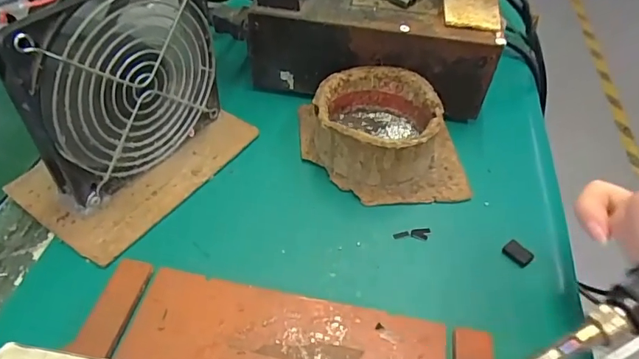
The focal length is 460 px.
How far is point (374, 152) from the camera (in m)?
0.297
